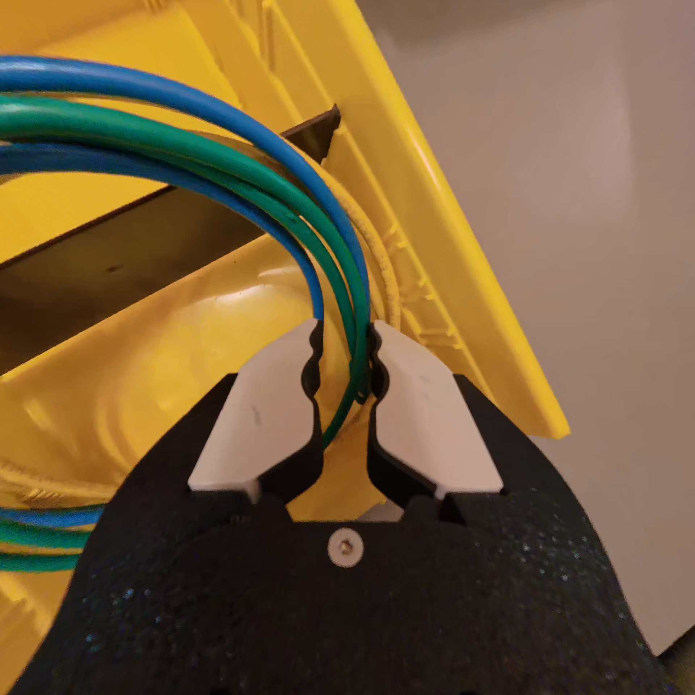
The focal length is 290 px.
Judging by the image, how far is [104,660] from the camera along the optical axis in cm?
3.8

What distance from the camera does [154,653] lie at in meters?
0.039

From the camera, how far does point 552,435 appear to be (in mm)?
101

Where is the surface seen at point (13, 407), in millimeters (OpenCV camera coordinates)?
(-166, 30, 145)

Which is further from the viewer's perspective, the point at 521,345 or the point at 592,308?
the point at 592,308

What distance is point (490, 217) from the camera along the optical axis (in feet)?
0.673

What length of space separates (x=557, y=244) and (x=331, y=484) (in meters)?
0.231

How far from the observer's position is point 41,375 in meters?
0.150

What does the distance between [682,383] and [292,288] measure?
1.077ft

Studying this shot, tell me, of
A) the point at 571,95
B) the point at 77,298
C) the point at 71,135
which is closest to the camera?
the point at 71,135

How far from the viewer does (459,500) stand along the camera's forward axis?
2.37 inches

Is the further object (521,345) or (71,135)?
(521,345)

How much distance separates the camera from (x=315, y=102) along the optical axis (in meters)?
0.110

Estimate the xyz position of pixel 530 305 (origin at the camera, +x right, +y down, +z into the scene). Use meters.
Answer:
(0.134, -0.031, 0.214)

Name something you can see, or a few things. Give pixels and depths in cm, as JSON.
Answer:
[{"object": "yellow bin", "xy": [432, 188], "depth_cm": 8.8}, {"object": "black divider", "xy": [131, 263], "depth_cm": 11.9}]

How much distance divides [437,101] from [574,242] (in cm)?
14.1

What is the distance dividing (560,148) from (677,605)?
0.393m

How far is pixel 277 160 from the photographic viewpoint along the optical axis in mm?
87
